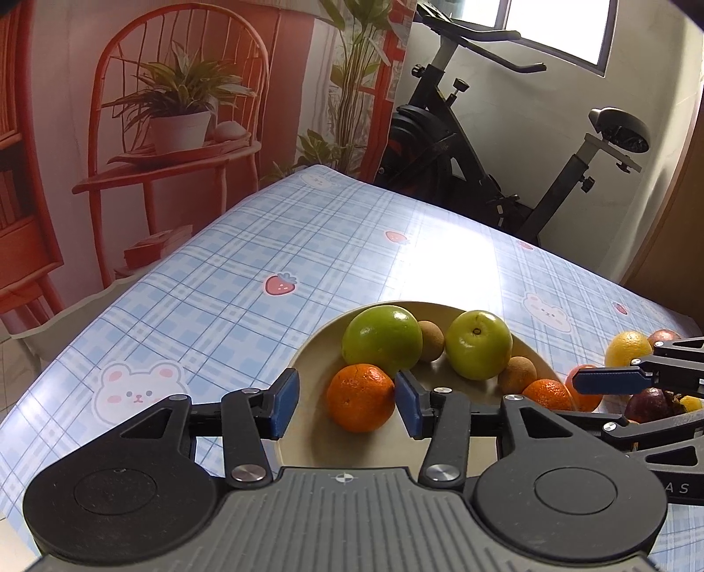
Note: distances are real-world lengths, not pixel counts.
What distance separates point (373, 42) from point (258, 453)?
1.048 metres

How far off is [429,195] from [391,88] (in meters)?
0.419

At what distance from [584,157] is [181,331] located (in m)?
1.061

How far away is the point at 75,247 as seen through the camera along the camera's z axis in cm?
51.7

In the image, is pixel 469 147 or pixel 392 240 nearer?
pixel 392 240

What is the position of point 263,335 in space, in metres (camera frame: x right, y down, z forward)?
(-0.055, 0.027, 0.219)

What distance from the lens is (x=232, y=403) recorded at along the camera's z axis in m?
0.094

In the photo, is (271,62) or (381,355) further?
(271,62)

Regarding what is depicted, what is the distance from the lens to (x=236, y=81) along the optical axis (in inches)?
22.99

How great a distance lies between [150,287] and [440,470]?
25.2cm

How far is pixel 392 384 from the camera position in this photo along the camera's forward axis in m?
0.159

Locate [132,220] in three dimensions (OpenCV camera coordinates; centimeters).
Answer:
(-46.7, -16.9, 60.1)

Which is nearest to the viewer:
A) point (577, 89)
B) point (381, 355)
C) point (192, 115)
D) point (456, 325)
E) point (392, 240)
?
point (381, 355)

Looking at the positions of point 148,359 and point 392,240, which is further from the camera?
point 392,240

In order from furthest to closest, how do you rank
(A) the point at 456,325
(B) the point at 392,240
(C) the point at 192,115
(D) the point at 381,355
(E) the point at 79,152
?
1. (C) the point at 192,115
2. (E) the point at 79,152
3. (B) the point at 392,240
4. (A) the point at 456,325
5. (D) the point at 381,355

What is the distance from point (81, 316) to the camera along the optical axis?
59.8 centimetres

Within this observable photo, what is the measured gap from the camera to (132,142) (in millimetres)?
503

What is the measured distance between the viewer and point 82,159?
0.437 m

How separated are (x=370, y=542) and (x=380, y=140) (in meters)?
1.156

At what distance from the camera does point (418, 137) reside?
105.3 cm

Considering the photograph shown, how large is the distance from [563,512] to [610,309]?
0.449 meters

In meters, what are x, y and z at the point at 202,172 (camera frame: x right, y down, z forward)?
(-0.326, -0.286, 0.665)

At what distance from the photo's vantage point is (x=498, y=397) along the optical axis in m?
0.203
